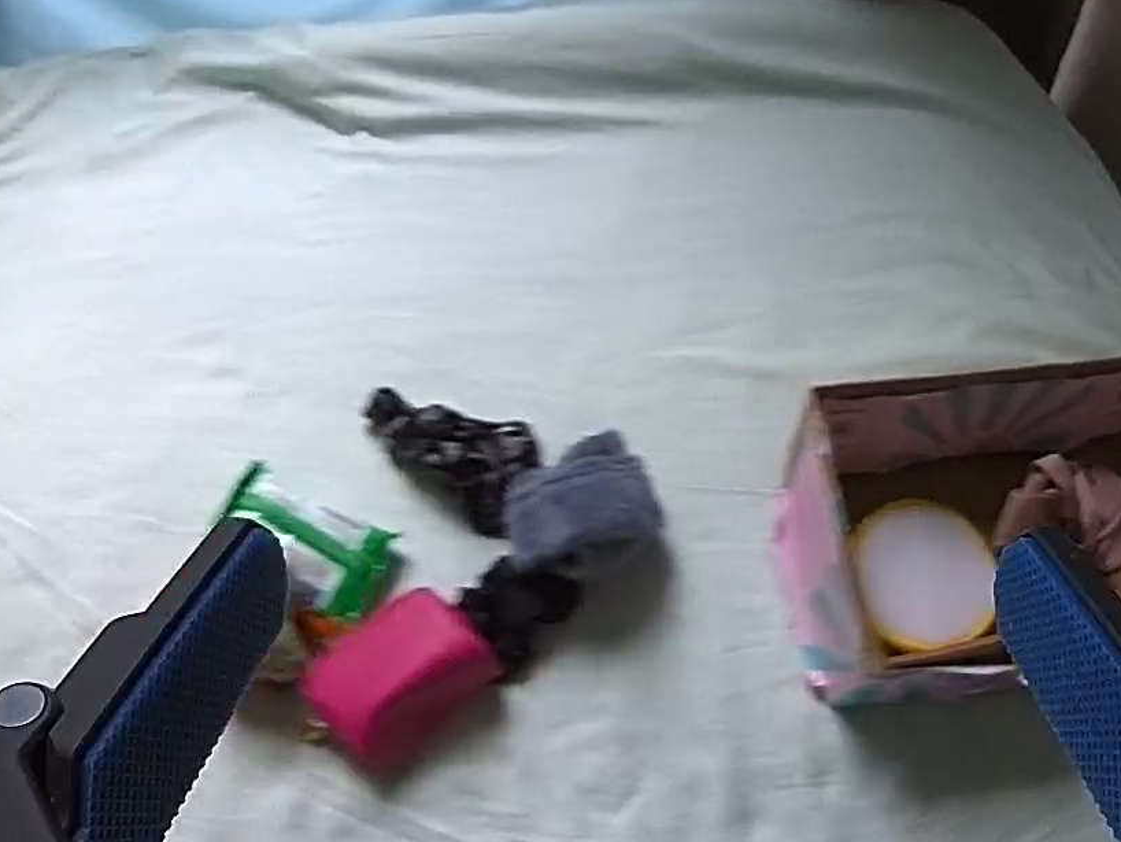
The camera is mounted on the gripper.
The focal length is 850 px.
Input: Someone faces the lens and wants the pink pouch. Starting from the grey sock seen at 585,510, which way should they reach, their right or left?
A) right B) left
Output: A)
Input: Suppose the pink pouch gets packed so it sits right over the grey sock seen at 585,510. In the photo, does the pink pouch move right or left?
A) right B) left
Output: A)
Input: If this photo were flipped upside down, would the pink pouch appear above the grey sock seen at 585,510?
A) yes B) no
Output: A)
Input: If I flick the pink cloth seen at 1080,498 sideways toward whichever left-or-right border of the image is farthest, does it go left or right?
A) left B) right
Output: A)
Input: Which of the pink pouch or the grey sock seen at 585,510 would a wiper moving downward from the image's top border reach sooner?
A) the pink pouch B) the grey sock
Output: B)
